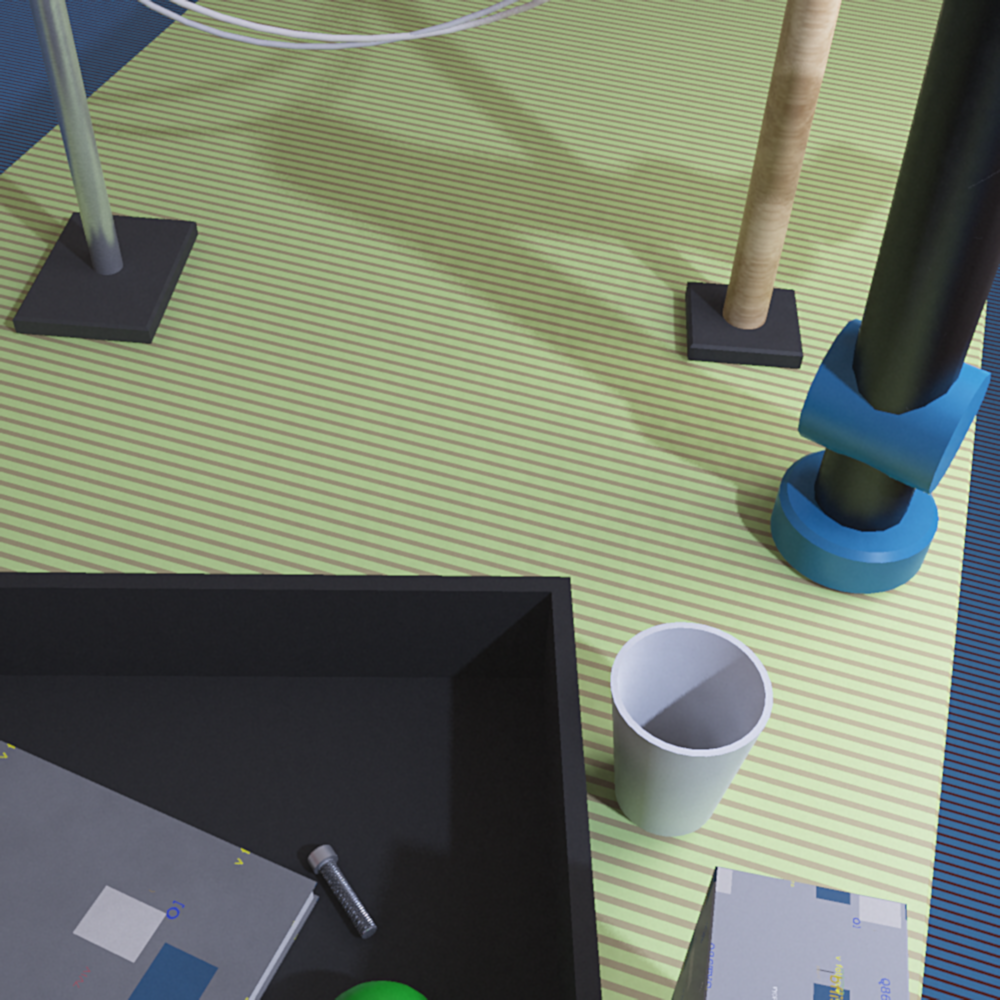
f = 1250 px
Query: Does the cup at (687, 710) or the surface at (155, 567) sit farther from the camera?
[1] the cup at (687, 710)
[2] the surface at (155, 567)
Result: 2
Query: the surface at (763, 643) vs the bolt at (341, 888), which is further away
[1] the surface at (763, 643)
[2] the bolt at (341, 888)
Result: 1
Query: Quick one: the surface at (50, 164) or the surface at (744, 661), which is farther out from the camera?
[1] the surface at (744, 661)
[2] the surface at (50, 164)
Result: 2
